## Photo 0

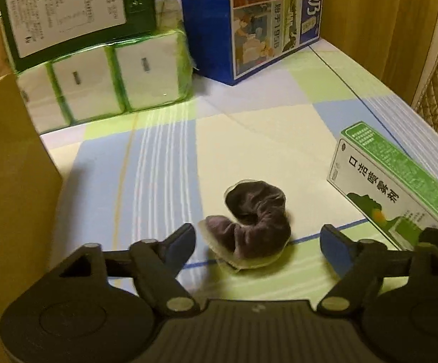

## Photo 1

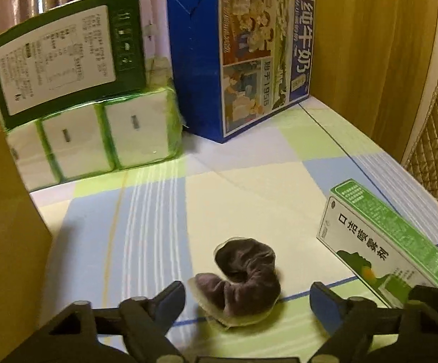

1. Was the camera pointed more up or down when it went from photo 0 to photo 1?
up
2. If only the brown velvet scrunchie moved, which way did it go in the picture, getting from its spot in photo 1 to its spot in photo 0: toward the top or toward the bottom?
toward the top
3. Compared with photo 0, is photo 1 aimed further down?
no
